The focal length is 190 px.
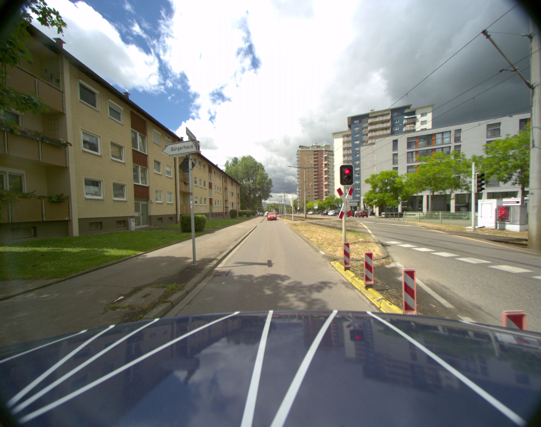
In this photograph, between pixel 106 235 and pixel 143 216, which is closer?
pixel 106 235

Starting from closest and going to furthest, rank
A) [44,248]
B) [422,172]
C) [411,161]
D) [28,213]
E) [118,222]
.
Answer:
[44,248] → [28,213] → [118,222] → [422,172] → [411,161]

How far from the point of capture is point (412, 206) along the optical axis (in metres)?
39.8

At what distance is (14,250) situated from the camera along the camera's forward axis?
663 centimetres

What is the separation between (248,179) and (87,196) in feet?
196

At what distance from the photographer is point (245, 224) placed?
24.3 metres

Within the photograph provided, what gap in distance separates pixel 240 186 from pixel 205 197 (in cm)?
3617

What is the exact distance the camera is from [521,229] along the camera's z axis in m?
10.5

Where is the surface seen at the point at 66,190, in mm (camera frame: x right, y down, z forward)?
(-10675, -1328, 9894)

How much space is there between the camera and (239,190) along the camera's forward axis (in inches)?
2286

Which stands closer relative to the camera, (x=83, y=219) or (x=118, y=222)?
(x=83, y=219)

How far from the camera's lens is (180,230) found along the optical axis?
15.7 m

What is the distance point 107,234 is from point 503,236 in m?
23.6

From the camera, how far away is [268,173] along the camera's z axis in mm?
72643

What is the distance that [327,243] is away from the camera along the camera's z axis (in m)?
8.78

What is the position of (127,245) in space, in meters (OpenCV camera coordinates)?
(-6.50, 1.36, 8.55)

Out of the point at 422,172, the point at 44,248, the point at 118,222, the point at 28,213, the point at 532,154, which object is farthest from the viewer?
the point at 422,172

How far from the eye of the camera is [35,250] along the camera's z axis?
686 cm

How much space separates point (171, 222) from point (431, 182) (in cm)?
2935

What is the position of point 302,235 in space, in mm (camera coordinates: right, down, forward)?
(1950, 1265, 12143)

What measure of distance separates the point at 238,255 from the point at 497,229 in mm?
15713

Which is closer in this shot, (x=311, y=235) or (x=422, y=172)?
(x=311, y=235)

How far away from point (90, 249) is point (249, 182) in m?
56.3
